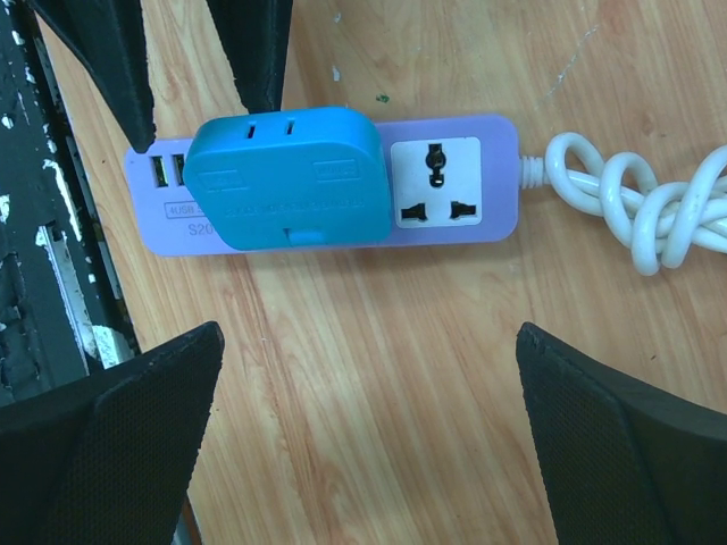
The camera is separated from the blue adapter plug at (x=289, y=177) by 154 mm.
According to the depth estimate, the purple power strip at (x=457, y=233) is 191 mm from the camera.
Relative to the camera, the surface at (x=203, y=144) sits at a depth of 152 mm.
